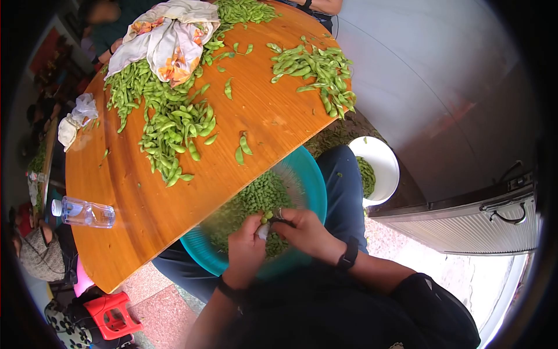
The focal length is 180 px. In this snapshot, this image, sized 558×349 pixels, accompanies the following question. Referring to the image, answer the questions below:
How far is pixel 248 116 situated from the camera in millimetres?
338

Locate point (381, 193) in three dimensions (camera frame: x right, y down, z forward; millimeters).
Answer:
(556, 103, 816)

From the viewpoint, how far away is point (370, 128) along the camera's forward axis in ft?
4.088

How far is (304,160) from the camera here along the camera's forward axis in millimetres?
477

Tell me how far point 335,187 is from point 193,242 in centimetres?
42.9

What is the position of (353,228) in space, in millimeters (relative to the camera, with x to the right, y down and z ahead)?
(217, 151, 448)

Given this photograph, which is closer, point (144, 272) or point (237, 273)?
point (237, 273)

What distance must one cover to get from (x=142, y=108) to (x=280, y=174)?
48.4 cm

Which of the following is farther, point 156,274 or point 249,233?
point 156,274

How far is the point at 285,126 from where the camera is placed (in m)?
0.329

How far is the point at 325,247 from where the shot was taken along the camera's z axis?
0.267 meters

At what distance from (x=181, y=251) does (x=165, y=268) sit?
99mm

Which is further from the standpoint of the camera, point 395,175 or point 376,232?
point 376,232

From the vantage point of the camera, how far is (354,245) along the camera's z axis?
0.274 m

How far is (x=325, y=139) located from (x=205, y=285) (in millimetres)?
1113

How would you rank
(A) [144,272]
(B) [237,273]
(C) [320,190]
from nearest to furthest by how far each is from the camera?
(B) [237,273], (C) [320,190], (A) [144,272]

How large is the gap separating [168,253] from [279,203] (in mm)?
382

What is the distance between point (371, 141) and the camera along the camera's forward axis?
30.33 inches

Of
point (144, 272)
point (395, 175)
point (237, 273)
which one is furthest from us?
point (144, 272)

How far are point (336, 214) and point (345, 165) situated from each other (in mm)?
140

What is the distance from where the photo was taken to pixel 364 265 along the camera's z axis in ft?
0.837

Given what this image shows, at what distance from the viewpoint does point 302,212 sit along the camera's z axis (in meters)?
0.305

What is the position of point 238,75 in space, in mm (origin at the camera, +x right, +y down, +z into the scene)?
(-87, -232, 366)
